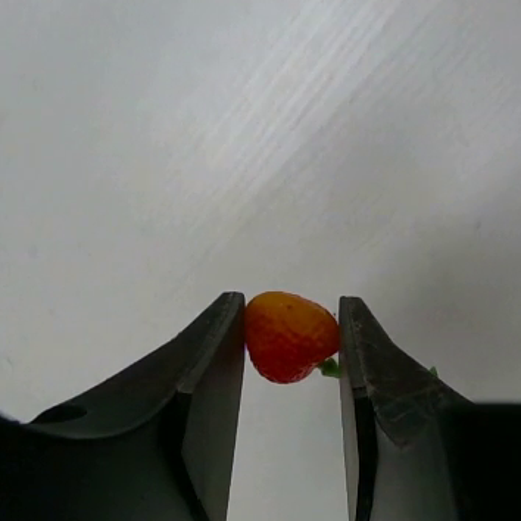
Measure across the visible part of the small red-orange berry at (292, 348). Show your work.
True span ≈ 2.3 cm
Edge pixels: (292, 293), (292, 383)
Span in pixels = 383 - 293 = 90 px
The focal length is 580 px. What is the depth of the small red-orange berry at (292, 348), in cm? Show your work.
Depth = focal length · true span / span in pixels = 580 · 2.3 / 90 = 14.8 cm
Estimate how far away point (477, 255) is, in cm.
29.2
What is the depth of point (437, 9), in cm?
27.5
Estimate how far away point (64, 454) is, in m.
0.045
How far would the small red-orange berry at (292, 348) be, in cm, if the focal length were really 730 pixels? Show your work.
Depth = focal length · true span / span in pixels = 730 · 2.3 / 90 = 18.7 cm
